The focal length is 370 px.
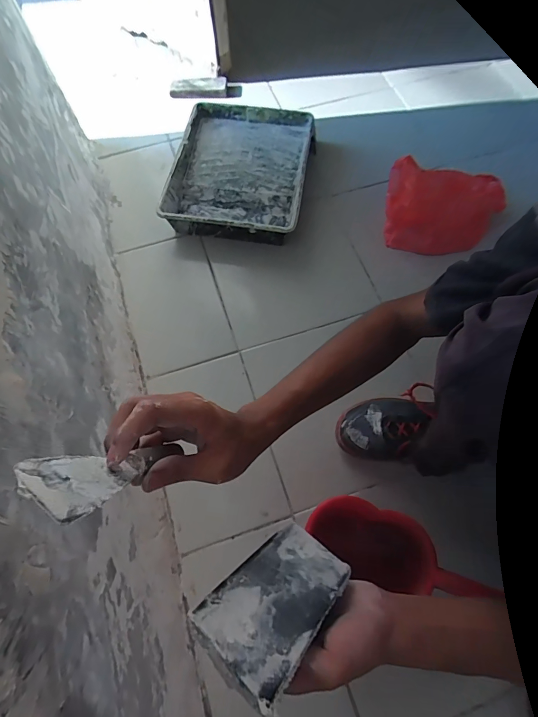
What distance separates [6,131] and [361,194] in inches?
26.10

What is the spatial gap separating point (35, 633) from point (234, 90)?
1189mm

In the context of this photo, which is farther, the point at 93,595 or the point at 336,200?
the point at 336,200

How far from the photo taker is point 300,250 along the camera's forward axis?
84.0 cm

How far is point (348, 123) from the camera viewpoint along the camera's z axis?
0.972 metres

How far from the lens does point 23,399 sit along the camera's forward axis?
0.328 meters

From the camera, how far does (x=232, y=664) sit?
24.5cm

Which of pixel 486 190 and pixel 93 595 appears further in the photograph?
pixel 486 190

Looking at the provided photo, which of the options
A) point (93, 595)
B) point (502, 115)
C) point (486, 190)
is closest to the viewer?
point (93, 595)

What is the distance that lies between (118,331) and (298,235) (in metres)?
0.422

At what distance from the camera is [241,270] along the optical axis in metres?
0.857

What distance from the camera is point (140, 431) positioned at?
0.876 feet

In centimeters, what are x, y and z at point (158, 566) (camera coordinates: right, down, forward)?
(-15.0, 28.4, 50.7)

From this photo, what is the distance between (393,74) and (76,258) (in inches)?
38.78

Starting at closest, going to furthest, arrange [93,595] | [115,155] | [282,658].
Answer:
[282,658] < [93,595] < [115,155]

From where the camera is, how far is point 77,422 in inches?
16.51

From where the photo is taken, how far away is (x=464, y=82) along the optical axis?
3.251 feet

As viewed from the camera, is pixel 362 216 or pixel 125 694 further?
pixel 362 216

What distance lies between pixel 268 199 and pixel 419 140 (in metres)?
0.527

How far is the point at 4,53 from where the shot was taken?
54.9cm

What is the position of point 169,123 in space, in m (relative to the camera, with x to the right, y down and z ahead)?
(-0.286, -0.679, 1.073)

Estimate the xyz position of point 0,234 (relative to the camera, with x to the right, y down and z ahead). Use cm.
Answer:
(-27.0, -12.4, 37.4)

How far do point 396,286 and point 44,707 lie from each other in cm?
83.2
